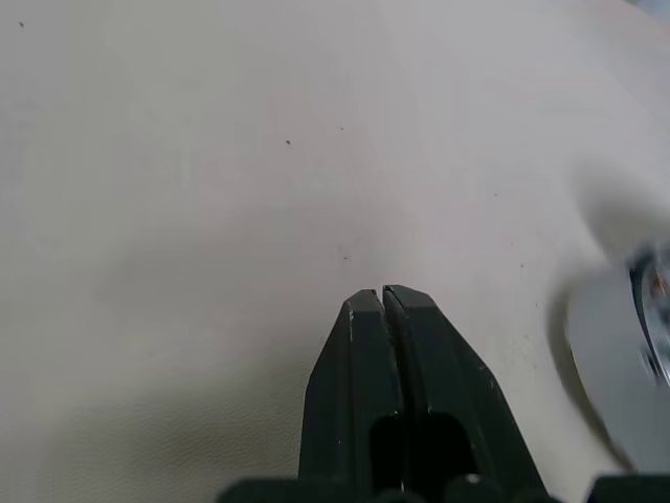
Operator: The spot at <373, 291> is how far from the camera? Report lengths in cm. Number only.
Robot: 9.5
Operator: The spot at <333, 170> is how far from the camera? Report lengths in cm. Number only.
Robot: 16.8
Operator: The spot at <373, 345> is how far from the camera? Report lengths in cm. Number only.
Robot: 7.1
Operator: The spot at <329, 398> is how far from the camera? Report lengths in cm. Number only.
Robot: 6.4
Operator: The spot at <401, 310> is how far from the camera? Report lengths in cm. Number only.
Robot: 7.9
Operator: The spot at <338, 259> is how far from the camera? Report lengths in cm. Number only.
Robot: 14.6
